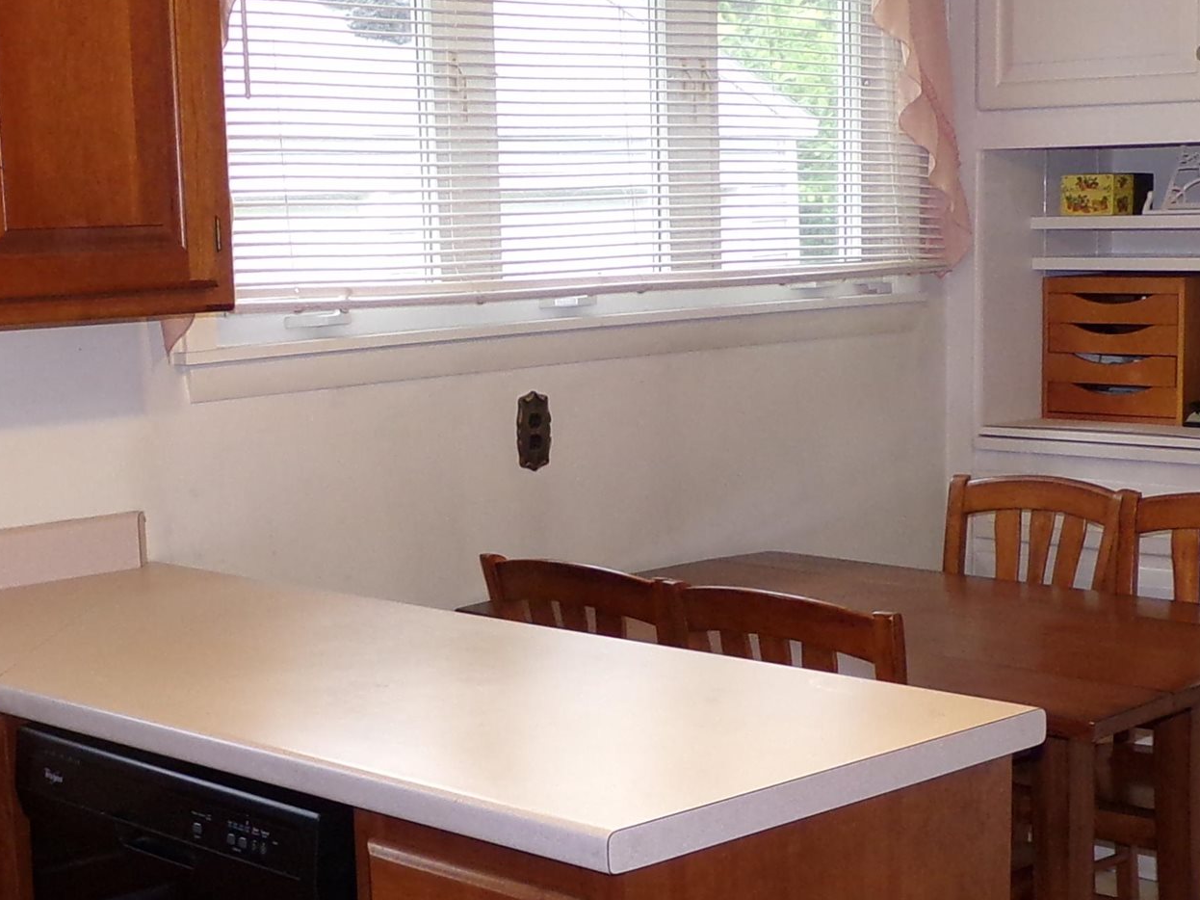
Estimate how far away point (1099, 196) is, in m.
5.041
